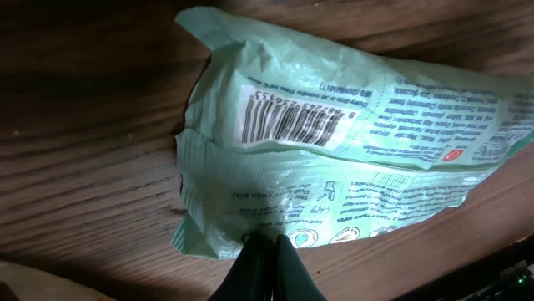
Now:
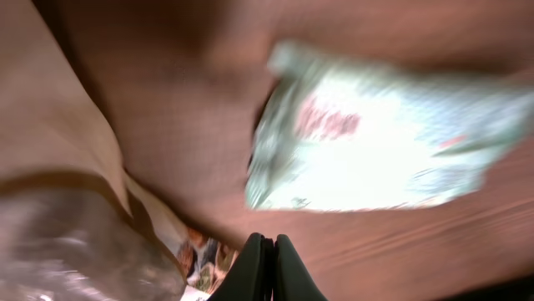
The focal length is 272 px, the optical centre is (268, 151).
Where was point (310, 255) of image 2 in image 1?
hidden
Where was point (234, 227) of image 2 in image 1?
[177, 274]
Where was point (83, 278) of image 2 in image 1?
out of view
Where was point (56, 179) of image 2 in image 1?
out of view
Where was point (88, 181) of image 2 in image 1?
out of view
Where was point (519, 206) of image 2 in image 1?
[499, 193]
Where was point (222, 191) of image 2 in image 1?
[146, 238]
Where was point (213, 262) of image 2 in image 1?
out of view
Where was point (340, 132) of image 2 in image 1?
moved
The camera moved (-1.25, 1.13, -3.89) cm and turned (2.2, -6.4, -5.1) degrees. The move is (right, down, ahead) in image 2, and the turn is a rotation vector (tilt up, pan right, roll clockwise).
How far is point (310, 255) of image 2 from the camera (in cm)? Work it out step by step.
Same point in image 1: hidden, so can't triangulate
Estimated depth ≈ 20.7 cm
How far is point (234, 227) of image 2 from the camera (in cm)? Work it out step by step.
Same point in image 1: (177, 274)
Lens distortion: small
Corrected for the turn = (177, 274) rotated by (-2.2, 6.4, 5.1) degrees = (198, 275)
Parallax in y = 275 - 227 = 48 px
Pixels from centre = 275 - 151 = 124 px
Depth = (focal length * move down - pixels from centre * move ahead) / parallax = (272 * 1.13 - 124 * (-3.89)) / 48 = (307.36 - (-482.36)) / 48 = 789.72 / 48 = 16.5 cm
